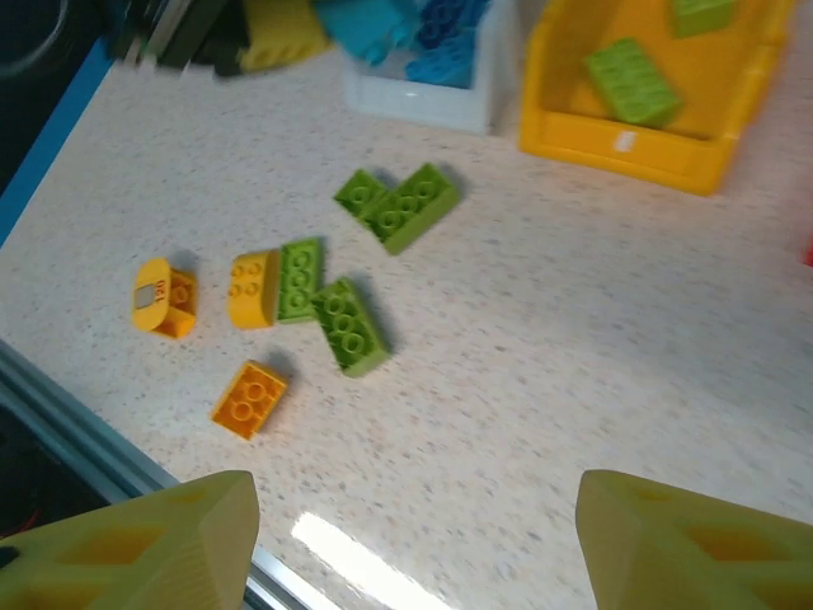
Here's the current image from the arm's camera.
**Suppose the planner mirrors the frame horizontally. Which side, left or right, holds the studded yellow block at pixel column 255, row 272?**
Right.

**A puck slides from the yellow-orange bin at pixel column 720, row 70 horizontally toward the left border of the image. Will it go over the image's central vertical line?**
Yes.

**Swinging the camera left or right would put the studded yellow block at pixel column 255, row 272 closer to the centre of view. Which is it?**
Left.

